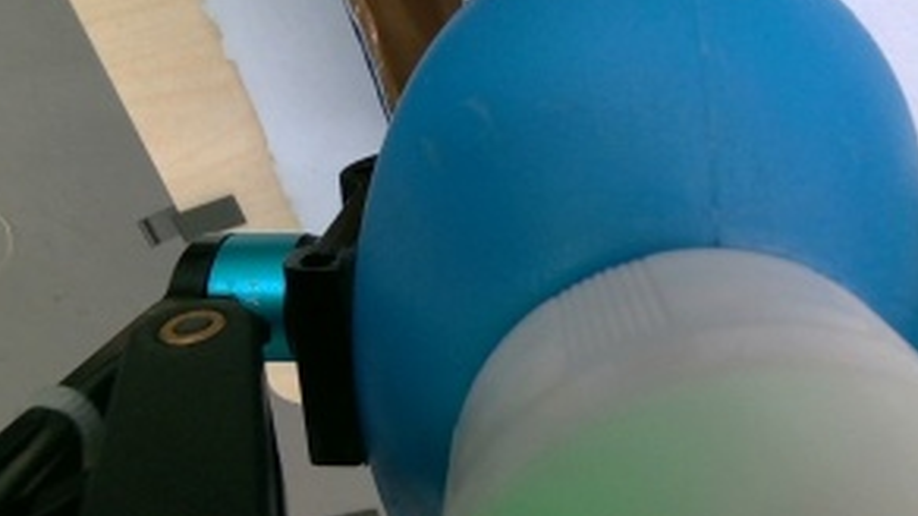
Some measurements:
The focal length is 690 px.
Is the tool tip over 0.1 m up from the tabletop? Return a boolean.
True.

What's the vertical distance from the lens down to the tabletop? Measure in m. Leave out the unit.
0.390

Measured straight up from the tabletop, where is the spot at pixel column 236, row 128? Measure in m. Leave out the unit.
0.000

